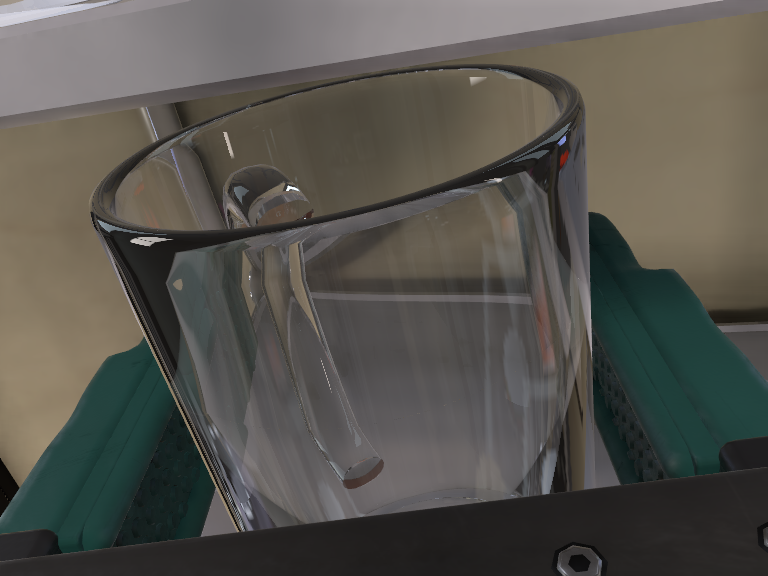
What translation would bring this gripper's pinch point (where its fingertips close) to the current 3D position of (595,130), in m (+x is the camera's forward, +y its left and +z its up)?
(0.108, -0.084, 0.066)

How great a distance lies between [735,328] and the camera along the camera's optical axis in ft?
0.91

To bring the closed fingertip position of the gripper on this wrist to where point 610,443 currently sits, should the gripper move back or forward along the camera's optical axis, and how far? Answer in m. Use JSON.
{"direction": "back", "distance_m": 0.040}

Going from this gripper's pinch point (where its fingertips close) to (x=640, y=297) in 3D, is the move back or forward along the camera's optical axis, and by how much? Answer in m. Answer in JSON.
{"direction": "back", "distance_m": 0.046}

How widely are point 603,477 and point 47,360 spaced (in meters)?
0.33

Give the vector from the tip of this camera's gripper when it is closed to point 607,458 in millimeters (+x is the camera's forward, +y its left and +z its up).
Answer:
(75, -77, -58)

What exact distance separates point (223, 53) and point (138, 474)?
65mm

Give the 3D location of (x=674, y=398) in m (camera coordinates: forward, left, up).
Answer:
(0.087, -0.039, -0.015)

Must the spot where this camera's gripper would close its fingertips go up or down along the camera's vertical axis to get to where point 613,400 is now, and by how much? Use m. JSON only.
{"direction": "down", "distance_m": 0.018}

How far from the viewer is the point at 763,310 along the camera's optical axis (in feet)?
0.94

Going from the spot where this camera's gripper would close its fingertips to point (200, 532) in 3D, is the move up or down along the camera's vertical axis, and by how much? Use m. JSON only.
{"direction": "down", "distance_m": 0.042}

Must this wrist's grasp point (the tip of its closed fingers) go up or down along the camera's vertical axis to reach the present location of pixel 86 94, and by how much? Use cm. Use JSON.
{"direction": "up", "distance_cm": 2.4}

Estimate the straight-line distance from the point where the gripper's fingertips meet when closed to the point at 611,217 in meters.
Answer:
0.16

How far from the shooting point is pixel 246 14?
6.4cm

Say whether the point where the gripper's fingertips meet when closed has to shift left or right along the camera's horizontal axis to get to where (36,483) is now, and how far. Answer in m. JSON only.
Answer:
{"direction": "left", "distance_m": 0.054}

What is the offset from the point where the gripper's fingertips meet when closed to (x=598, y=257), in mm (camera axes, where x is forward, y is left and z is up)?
(-30, -39, 8)

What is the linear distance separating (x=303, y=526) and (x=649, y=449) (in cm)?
5.7

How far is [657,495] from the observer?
0.204 feet

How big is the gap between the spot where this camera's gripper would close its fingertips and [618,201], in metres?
0.16

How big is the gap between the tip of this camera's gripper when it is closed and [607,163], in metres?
0.15
